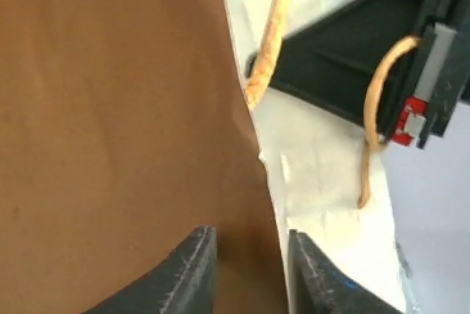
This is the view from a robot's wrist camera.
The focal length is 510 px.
Would the tool's pointing direction hit within 50 mm of the bag at (x=53, y=121)?
=> No
Approach-axis distance from fingertips to the bag at (x=53, y=121), please. I need it in mm. Tell me briefly.
=> Roughly 48 mm ahead of the tips.
